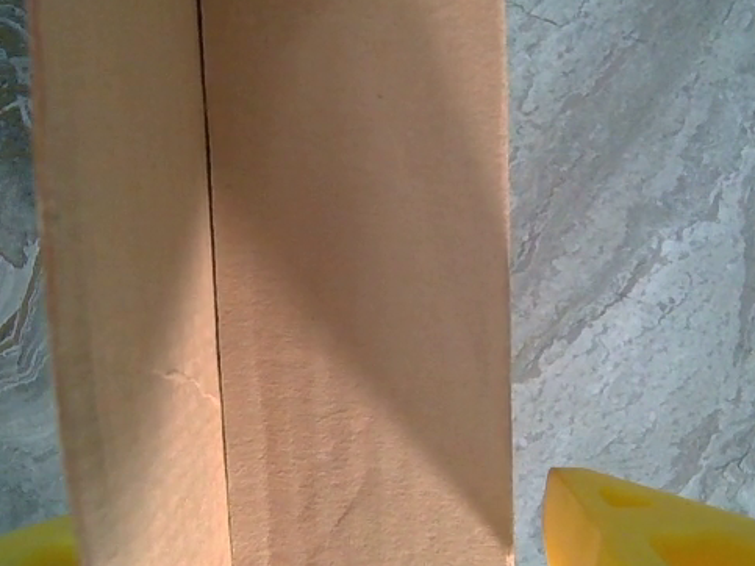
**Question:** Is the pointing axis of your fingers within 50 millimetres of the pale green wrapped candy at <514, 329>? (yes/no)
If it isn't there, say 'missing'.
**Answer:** missing

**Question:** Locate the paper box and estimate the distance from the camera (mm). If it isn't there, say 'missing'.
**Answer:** <341, 290>, 78 millimetres

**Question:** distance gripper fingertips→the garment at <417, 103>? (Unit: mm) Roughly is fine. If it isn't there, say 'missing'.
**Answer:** missing

